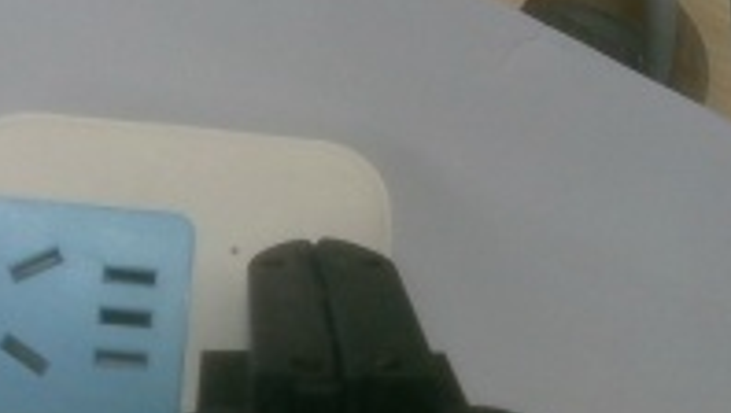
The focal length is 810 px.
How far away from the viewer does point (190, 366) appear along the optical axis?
11.8cm

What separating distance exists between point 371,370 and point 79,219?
0.062 m

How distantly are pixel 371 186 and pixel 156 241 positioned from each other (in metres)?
0.036

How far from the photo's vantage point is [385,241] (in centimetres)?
13.2

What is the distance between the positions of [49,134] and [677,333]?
12.7 centimetres

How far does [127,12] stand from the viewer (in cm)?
16.2

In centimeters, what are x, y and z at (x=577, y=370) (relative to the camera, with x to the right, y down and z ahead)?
(4.1, 3.2, 16.3)

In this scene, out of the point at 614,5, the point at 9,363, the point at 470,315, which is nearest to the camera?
the point at 9,363

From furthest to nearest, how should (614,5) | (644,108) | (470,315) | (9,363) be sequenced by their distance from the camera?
(614,5), (644,108), (470,315), (9,363)

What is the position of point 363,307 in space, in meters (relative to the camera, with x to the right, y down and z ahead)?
(0.000, 0.011, 0.089)

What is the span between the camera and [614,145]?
0.587 feet

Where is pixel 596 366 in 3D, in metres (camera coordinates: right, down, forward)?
(0.044, 0.032, 0.164)

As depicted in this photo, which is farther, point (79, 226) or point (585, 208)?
point (585, 208)

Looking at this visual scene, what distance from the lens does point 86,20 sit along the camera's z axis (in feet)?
0.525

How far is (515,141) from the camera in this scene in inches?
6.85

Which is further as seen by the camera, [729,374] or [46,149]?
[729,374]

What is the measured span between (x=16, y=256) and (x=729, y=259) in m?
0.141

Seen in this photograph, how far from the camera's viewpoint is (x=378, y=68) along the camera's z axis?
172 millimetres

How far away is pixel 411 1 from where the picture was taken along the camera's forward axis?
0.178 metres

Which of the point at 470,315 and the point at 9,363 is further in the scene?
the point at 470,315

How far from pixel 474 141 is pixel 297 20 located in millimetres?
45

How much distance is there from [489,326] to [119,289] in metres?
0.076

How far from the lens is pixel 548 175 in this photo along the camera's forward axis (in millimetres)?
174
